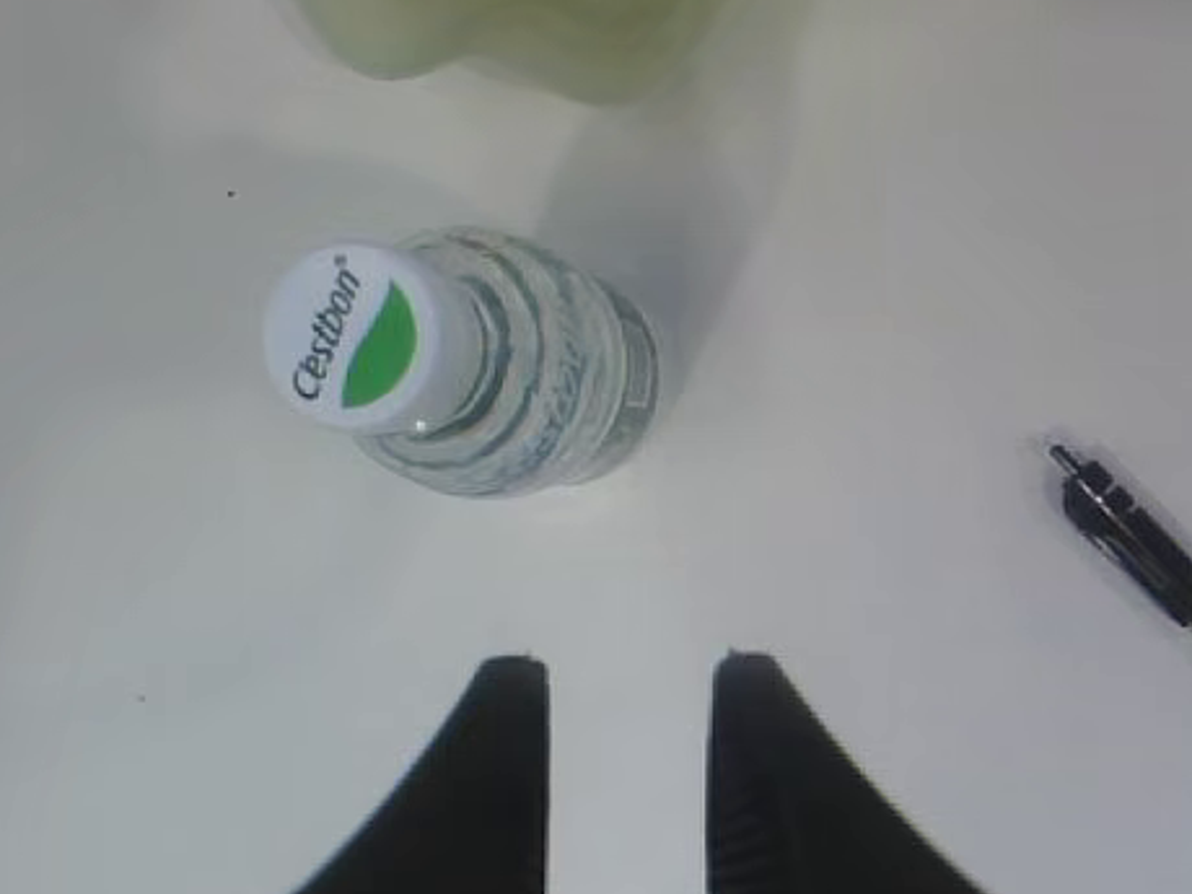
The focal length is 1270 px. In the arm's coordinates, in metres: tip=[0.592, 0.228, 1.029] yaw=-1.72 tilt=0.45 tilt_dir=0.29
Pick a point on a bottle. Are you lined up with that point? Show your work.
Bottle: pixel (488, 371)
Where the gripper would land: (787, 555)
Gap right in the picture: about -0.044 m
Gap up in the picture: about 0.043 m
Picture right, in the arm's axes = (cos(yaw), sin(yaw)) = (cos(-1.72), sin(-1.72)) = (-0.149, -0.989)
Picture up, in the arm's axes = (-sin(yaw), cos(yaw)) = (0.989, -0.149)
Move = gap right * picture right + gap up * picture up = -0.044 * (-0.149, -0.989) + 0.043 * (0.989, -0.149) = (0.049, 0.037) m
Goal = tip + move = (0.592, 0.228) + (0.049, 0.037) = (0.641, 0.265) m
Distance to move = sqrt(0.049^2 + 0.037^2) = 0.061 m
Lined up (within 0.02 m)? 0.061 >= 0.02, so no
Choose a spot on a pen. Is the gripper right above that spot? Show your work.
Pen: pixel (1100, 506)
Where the gripper would land: (787, 555)
Gap right in the picture: about 0.083 m
Gap up in the picture: about 0.017 m
Picture right, in the arm's axes = (cos(yaw), sin(yaw)) = (cos(-1.72), sin(-1.72)) = (-0.149, -0.989)
Picture up, in the arm's axes = (-sin(yaw), cos(yaw)) = (0.989, -0.149)
Move = gap right * picture right + gap up * picture up = 0.083 * (-0.149, -0.989) + 0.017 * (0.989, -0.149) = (0.004, -0.085) m
Goal = tip + move = (0.592, 0.228) + (0.004, -0.085) = (0.596, 0.143) m
Distance to move = sqrt(0.004^2 + (-0.085)^2) = 0.085 m
Lined up (within 0.02 m)? 0.085 >= 0.02, so no
